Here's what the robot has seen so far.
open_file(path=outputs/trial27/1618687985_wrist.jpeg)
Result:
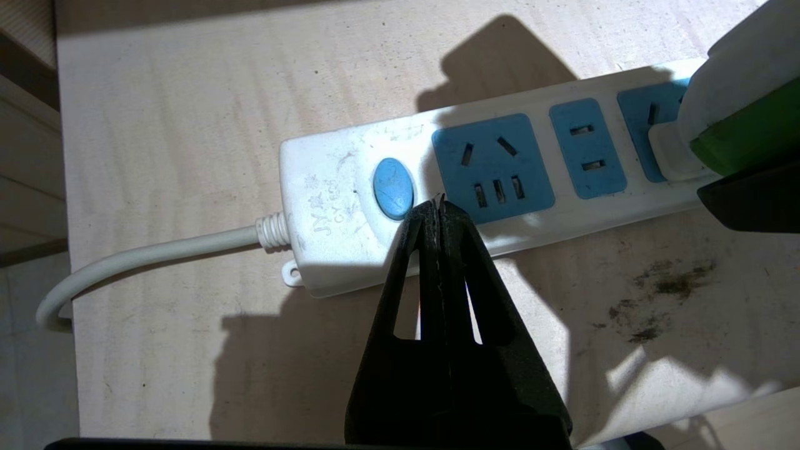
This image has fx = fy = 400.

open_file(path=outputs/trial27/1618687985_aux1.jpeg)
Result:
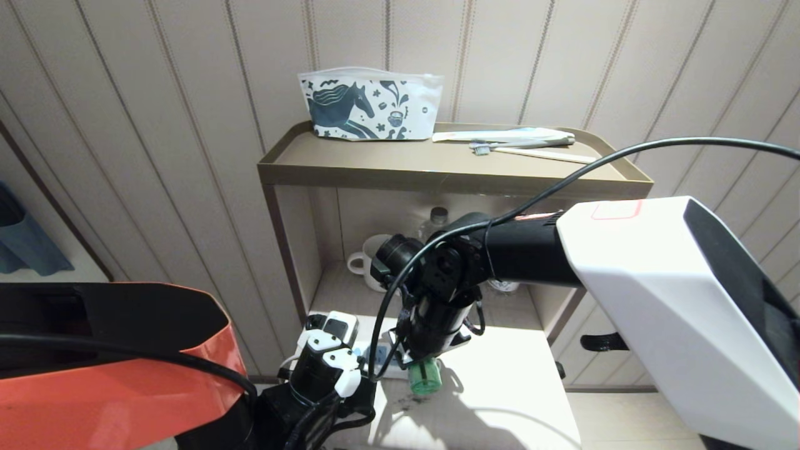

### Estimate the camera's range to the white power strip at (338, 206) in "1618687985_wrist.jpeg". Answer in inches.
The camera is 5.6 inches from the white power strip at (338, 206) in "1618687985_wrist.jpeg".

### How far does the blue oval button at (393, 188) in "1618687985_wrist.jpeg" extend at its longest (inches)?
About 0.9 inches.

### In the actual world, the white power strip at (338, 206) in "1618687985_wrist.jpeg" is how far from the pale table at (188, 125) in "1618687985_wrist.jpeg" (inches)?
Around 3.4 inches.

